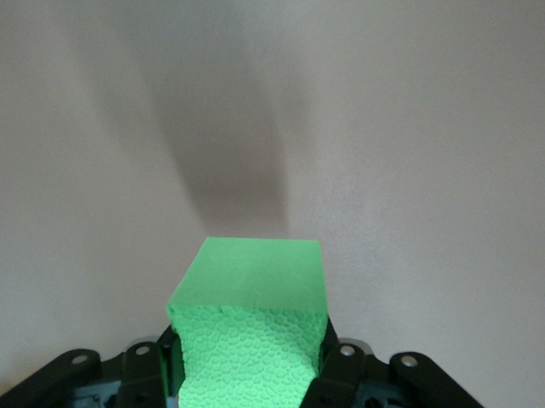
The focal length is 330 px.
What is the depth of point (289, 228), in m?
0.25
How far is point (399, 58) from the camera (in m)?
0.21
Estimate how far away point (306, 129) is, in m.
0.23
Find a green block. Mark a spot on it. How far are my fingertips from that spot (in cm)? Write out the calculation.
Where the fingertips would meet: at (254, 332), depth ≈ 16.4 cm
Green block: at (247, 309), depth ≈ 11.6 cm
Ahead = object depth − fingertip depth = 11.6 − 16.4 = -4.8 cm
Right of the fingertips ≈ 0.1 cm
Down from the fingertips ≈ -2.6 cm
Total distance = √(ahead² + right² + down²) = √((-4.8)² + 0.1² + (-2.6)²) = 5.5 cm
